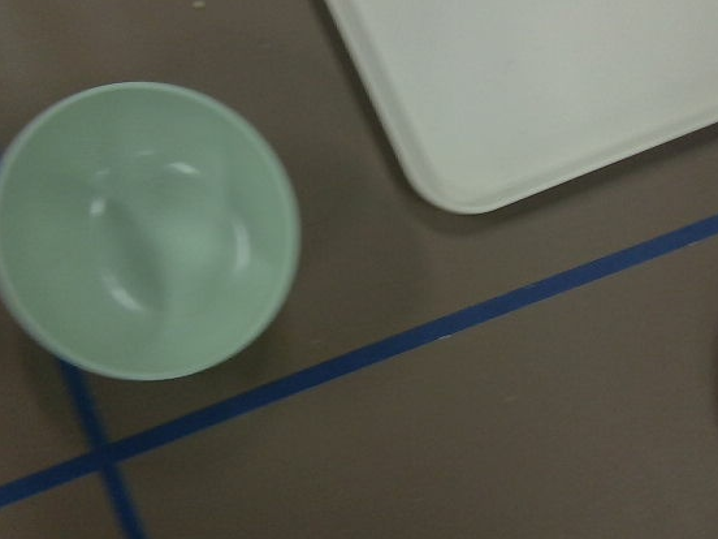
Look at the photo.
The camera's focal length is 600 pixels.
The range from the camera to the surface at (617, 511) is three hundred seventeen millimetres.
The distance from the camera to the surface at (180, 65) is three hundred forty millimetres.
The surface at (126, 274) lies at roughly three hundred seventeen millimetres from the camera.
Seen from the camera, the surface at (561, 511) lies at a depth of three hundred fifteen millimetres.
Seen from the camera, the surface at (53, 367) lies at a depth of three hundred fourteen millimetres.
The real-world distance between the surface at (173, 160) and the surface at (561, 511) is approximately two hundred seventy-three millimetres.
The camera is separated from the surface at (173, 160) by three hundred fifteen millimetres.
